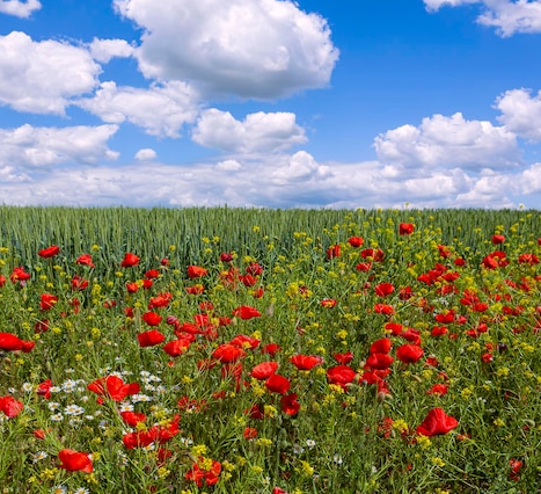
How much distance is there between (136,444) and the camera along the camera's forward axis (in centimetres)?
232

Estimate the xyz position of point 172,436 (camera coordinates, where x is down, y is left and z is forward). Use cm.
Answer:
(75, 39, 239)

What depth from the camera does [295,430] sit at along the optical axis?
302 centimetres

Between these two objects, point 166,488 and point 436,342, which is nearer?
point 166,488

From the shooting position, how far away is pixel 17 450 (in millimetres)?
2538

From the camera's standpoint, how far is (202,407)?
2.97 m

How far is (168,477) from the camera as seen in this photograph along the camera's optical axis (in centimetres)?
267

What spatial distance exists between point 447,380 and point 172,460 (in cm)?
175

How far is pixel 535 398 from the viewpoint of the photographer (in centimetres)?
327

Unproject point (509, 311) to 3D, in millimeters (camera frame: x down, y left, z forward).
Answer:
(461, -1710, 4354)

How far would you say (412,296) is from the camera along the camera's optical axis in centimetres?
531

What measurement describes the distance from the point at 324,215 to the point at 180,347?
8931 mm

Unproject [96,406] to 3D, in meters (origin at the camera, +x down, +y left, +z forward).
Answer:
(0.80, 0.87, 3.02)

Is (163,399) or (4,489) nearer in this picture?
(4,489)

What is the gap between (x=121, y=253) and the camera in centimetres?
829

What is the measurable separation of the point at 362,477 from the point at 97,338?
2.60 m

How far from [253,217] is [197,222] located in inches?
51.7

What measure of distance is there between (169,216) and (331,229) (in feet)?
8.87

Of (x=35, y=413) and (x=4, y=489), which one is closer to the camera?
(x=4, y=489)

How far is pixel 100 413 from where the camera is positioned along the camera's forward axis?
9.46 ft

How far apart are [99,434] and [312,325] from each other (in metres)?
1.74

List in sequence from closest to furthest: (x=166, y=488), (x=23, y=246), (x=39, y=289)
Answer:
1. (x=166, y=488)
2. (x=39, y=289)
3. (x=23, y=246)

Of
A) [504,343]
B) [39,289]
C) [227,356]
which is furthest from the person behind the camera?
[39,289]
